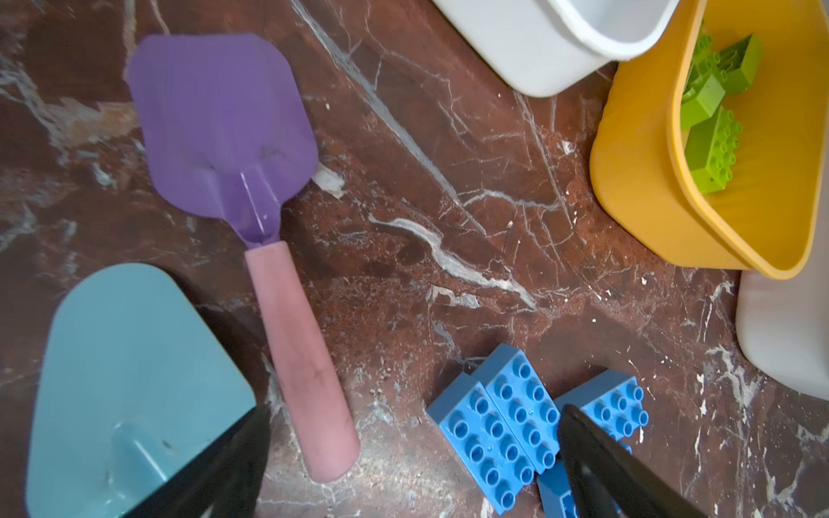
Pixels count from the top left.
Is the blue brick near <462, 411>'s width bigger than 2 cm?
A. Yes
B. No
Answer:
A
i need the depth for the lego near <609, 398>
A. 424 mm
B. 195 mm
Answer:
B
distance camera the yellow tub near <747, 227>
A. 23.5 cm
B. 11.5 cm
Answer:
A
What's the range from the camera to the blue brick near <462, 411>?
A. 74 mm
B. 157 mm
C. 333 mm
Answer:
B
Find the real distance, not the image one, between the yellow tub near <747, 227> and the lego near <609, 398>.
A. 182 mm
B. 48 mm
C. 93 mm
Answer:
A
